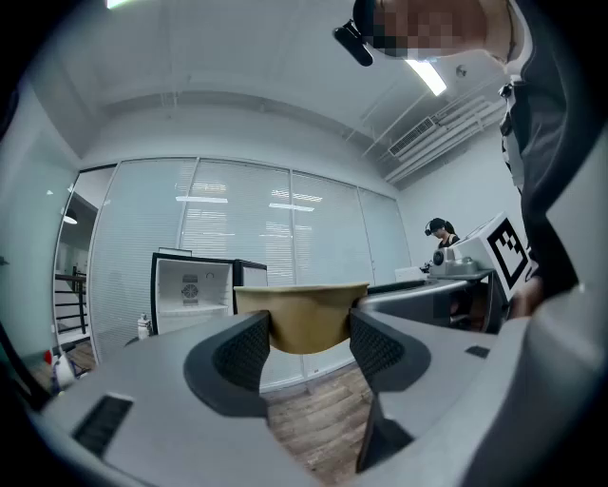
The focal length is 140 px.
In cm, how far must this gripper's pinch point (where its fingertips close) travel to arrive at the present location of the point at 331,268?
151.4

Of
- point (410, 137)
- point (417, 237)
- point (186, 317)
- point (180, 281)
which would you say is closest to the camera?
point (186, 317)

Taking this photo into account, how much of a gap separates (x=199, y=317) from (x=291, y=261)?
3.077 feet

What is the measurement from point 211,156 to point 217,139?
31.3 cm

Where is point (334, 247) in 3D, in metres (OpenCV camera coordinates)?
(0.330, 0.064, 1.673)

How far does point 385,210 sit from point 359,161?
1023 mm

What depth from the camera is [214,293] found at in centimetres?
79.8

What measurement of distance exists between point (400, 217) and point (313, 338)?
307.7cm

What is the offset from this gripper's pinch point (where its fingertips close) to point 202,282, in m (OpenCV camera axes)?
(-0.654, 0.193, 0.648)

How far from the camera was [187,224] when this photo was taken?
1099 millimetres

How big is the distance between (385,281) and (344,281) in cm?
76.5

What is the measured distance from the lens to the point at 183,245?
105.0 centimetres

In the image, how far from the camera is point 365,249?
6.132 ft

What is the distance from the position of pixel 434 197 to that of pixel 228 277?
319.6 centimetres

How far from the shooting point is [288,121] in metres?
1.874

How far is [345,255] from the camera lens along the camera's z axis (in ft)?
5.607

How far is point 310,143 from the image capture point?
1.938 m

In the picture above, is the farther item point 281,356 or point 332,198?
point 332,198

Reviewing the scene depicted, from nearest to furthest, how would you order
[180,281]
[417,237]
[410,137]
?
[180,281] → [410,137] → [417,237]

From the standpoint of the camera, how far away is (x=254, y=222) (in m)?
1.364

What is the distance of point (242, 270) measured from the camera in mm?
750

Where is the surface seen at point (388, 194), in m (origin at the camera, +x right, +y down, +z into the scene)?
(1.569, -0.929, 2.484)

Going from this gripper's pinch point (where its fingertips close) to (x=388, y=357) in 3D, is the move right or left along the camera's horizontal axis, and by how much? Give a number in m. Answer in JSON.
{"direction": "right", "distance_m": 0.027}

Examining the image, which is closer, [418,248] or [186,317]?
[186,317]

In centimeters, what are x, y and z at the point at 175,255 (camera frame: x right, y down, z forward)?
(-60.6, 6.0, 52.1)

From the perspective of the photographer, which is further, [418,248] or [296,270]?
[418,248]

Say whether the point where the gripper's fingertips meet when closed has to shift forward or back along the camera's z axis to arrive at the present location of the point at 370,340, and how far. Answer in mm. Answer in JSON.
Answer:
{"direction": "back", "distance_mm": 47}
